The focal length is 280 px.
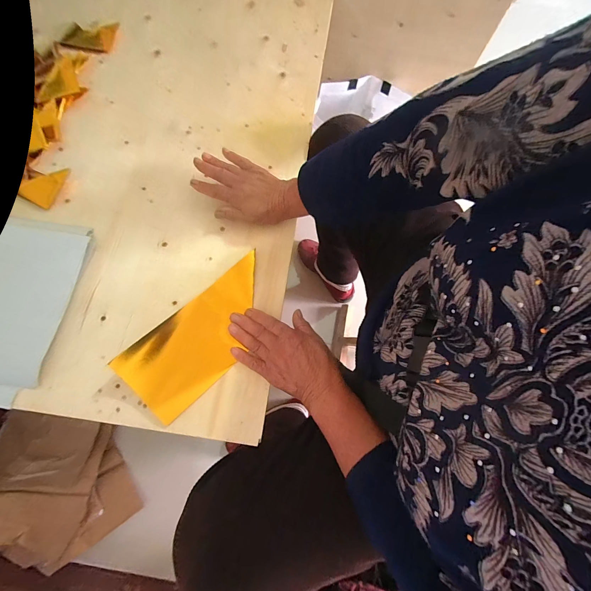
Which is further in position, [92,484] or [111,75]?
[92,484]

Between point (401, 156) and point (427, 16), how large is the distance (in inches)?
29.54

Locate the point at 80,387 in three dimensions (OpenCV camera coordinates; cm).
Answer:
(-28.8, 12.3, 36.9)

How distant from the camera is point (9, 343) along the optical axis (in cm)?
38.3

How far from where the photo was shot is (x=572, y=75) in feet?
0.529

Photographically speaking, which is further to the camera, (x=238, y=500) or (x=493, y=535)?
(x=238, y=500)

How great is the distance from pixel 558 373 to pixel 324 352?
23.7 cm

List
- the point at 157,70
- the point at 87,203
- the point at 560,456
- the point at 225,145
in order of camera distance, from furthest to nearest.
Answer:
the point at 157,70, the point at 225,145, the point at 87,203, the point at 560,456

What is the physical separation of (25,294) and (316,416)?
446mm

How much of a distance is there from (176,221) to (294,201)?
0.648ft

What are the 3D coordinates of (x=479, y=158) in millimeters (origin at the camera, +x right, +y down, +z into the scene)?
(145, -107, 217)

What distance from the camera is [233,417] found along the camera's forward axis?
361 mm

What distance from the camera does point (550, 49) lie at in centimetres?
16.9

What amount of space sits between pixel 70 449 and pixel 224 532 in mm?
626

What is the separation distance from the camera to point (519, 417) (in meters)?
0.156

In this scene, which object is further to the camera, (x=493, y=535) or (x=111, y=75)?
(x=111, y=75)

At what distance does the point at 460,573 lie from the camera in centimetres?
16.1

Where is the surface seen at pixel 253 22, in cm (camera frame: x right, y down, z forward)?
(-8.9, -58.4, 59.1)

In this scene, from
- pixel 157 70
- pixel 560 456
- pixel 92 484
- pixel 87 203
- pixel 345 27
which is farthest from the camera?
pixel 345 27

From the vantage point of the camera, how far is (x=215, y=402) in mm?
367

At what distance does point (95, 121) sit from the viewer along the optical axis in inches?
19.56

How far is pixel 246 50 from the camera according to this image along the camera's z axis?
0.568 m

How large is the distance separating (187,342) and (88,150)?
384 millimetres
